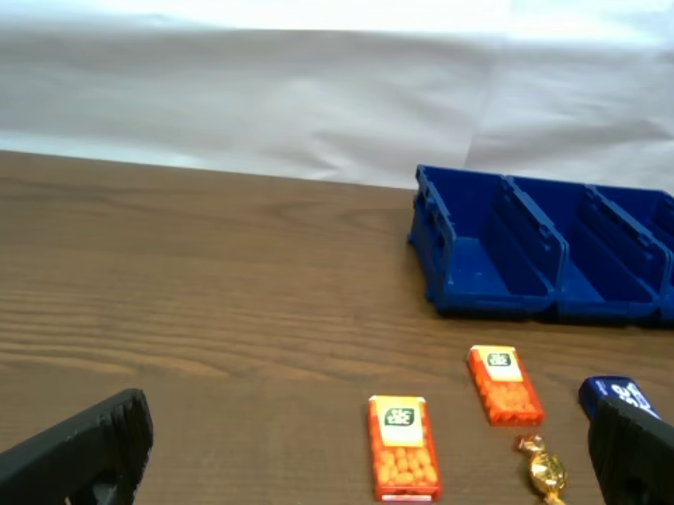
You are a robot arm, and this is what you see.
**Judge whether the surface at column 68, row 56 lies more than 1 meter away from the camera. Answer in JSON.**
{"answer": false}

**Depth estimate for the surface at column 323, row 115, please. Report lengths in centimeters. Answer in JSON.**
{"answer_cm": 58}

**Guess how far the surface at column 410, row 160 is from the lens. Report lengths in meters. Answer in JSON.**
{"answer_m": 0.61}

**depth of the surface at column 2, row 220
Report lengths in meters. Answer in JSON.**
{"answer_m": 0.46}

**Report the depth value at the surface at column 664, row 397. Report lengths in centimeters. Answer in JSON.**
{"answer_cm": 34}

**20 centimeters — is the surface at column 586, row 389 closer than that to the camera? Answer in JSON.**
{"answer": false}

